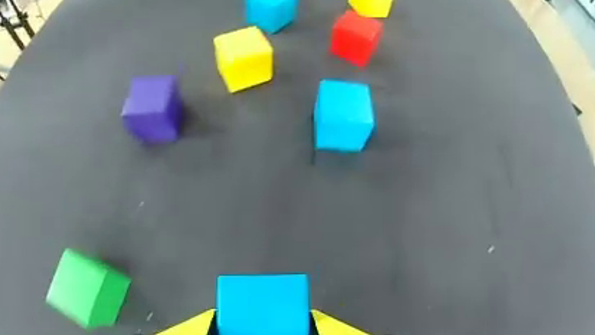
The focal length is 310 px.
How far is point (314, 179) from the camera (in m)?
0.179
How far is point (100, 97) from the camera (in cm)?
20.2
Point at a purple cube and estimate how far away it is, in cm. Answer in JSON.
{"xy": [151, 113], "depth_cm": 16.0}
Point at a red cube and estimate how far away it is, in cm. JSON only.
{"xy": [356, 33], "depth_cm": 19.1}
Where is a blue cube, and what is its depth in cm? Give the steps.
Position in the image: (262, 311)
Endpoints: (216, 320), (309, 320)
Span in the image = 309 − 216 = 93 px
Actual span ≈ 3.0 cm
Depth = focal length × actual span / span in the image = 310 × 3.0 / 93 = 10.0 cm
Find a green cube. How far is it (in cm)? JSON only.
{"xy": [87, 292], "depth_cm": 12.2}
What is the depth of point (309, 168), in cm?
18.2
